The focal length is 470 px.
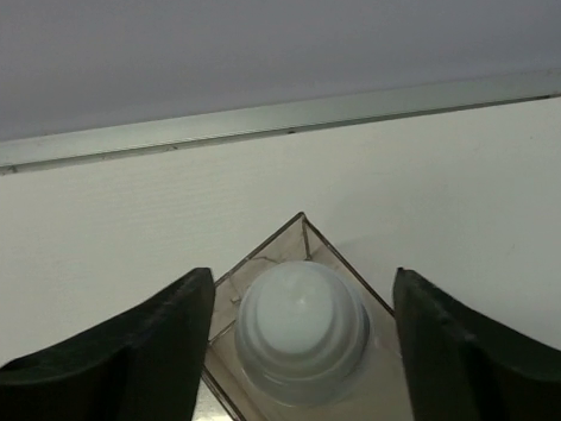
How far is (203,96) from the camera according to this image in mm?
331

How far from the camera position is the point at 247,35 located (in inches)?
10.94

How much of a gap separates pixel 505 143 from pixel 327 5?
14.1cm

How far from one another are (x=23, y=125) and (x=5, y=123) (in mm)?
11

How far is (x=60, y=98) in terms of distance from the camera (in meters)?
0.317

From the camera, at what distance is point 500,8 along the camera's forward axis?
10.76 inches

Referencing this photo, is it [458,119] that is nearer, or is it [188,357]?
[188,357]

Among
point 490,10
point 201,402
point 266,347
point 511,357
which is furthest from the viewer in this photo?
point 490,10

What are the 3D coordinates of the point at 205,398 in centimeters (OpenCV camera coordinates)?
(-4.0, 10.1, 25.2)

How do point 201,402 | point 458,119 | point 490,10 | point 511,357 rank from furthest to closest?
point 458,119 → point 490,10 → point 201,402 → point 511,357

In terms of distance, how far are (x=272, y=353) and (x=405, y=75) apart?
26.6 centimetres

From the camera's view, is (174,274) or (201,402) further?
(174,274)

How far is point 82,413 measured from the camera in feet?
0.221

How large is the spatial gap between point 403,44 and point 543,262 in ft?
0.518

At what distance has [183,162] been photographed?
311 mm

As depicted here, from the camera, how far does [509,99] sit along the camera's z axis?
0.318 meters

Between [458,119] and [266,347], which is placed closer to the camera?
[266,347]

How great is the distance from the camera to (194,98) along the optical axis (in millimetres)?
330

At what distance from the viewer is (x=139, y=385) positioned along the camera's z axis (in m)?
0.089

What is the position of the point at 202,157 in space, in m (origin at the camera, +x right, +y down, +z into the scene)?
(-0.051, -0.035, 0.311)

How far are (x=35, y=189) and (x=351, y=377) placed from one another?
0.272 m

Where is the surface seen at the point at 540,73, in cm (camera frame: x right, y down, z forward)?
(18.7, -9.9, 32.8)

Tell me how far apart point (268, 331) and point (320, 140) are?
0.210 meters
